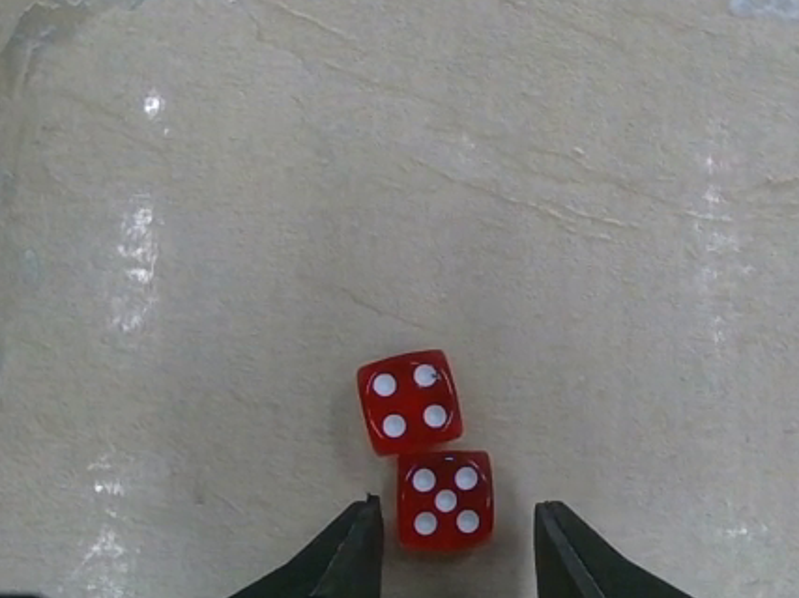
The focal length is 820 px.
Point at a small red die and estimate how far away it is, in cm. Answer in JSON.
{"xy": [405, 384], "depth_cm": 14.8}
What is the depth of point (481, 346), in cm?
16.9
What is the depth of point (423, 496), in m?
0.145
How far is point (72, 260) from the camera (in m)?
0.166
